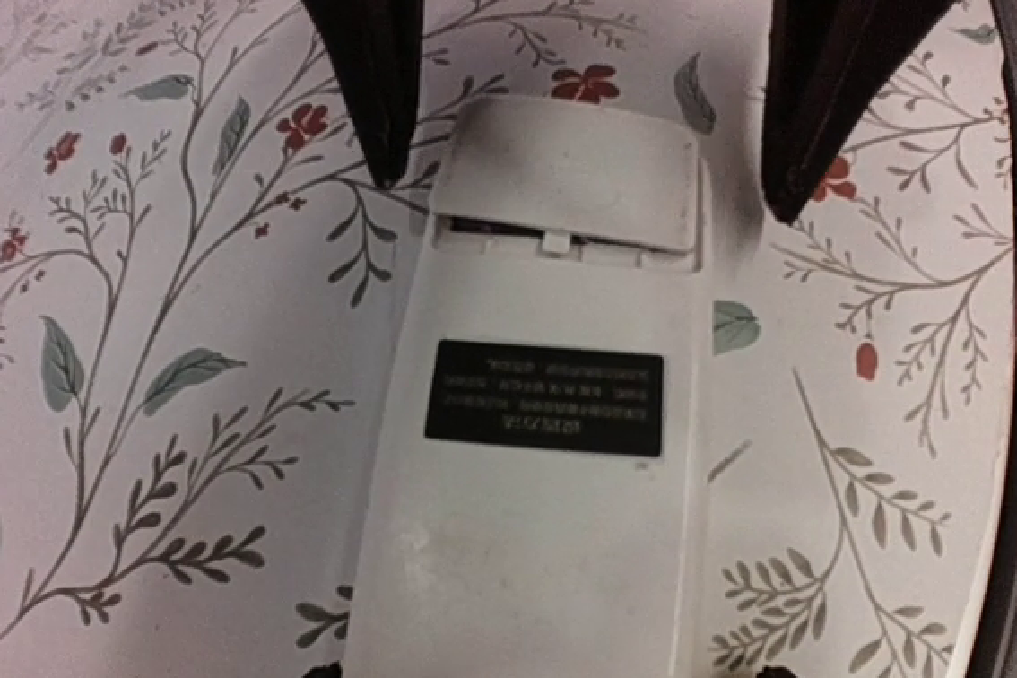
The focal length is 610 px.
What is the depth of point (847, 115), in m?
0.093
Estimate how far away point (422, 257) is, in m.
0.105
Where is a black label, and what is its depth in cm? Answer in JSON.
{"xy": [499, 393], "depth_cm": 9.6}
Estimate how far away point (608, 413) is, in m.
0.095
